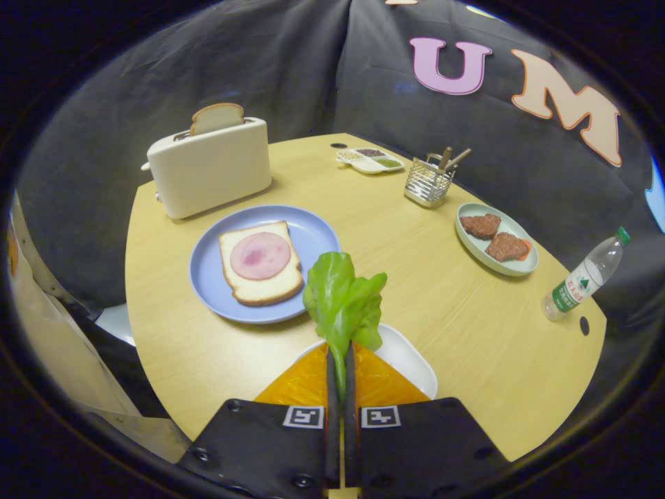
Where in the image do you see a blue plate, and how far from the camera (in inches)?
[319, 232], 13 inches
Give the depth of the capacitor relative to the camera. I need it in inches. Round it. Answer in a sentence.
I don't see the capacitor anywhere in the frame.
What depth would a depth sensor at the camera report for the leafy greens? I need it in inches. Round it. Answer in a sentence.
The camera sees the leafy greens at a depth of 6 inches.
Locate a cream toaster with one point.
[209, 168]
